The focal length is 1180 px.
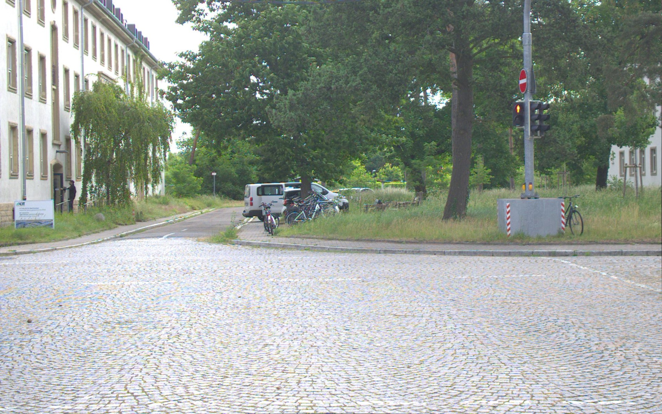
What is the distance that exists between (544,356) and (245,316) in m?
4.48

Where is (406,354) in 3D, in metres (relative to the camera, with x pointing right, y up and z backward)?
(0.71, -1.37, -10.77)

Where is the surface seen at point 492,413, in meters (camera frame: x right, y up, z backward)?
(1.12, -1.43, -8.05)

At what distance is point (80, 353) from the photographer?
36.8 ft

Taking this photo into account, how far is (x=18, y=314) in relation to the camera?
49.8 ft

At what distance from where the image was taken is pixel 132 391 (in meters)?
8.98

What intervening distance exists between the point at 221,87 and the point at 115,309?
34.2 metres

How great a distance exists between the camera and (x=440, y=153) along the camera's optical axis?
6833 cm

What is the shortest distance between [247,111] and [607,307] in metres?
34.6

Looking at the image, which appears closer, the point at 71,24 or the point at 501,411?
the point at 501,411

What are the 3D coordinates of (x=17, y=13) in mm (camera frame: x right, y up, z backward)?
(-12408, 7475, -47082)

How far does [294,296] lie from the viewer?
16736mm

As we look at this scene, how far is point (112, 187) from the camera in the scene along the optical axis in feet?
192

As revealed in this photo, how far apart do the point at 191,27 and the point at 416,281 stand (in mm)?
32224

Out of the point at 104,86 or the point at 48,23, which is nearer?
the point at 48,23

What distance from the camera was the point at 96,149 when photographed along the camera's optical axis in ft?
191

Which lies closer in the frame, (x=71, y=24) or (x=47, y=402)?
(x=47, y=402)

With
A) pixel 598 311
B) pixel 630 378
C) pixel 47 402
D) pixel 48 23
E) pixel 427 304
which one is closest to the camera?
pixel 47 402

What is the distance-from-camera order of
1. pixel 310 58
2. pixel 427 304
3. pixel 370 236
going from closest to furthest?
pixel 427 304 → pixel 370 236 → pixel 310 58

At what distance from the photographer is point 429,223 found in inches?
1363

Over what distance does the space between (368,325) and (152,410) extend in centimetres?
529

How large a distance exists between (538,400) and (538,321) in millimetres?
4923

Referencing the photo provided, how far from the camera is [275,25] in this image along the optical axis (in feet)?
157
